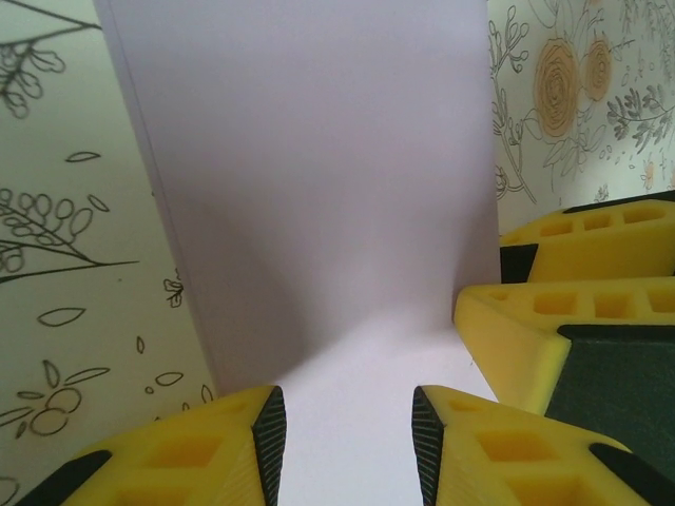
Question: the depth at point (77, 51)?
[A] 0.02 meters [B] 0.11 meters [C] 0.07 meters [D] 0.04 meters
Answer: [C] 0.07 meters

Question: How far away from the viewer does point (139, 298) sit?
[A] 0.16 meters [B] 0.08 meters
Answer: [B] 0.08 meters

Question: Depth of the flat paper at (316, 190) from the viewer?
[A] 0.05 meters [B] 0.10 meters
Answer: [B] 0.10 meters

